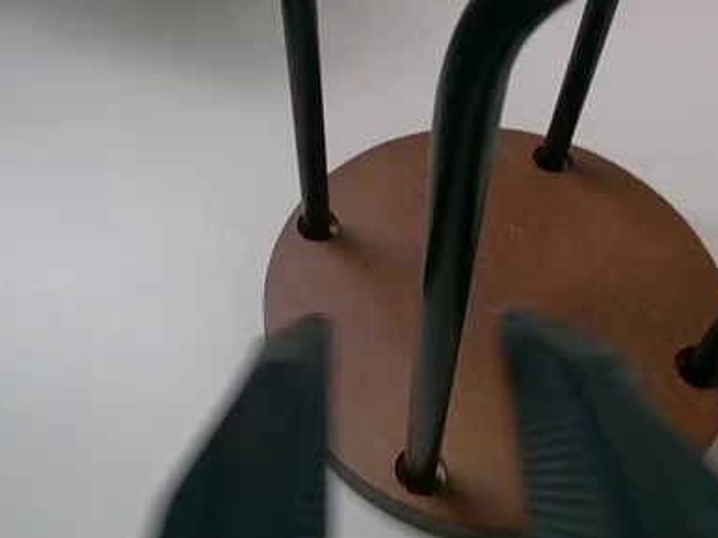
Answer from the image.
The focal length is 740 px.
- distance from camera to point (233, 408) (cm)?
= 7.7
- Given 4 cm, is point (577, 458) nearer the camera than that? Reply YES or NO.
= NO.
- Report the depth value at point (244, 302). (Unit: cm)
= 17.2
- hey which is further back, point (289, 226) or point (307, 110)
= point (289, 226)
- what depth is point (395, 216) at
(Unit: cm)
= 17.6
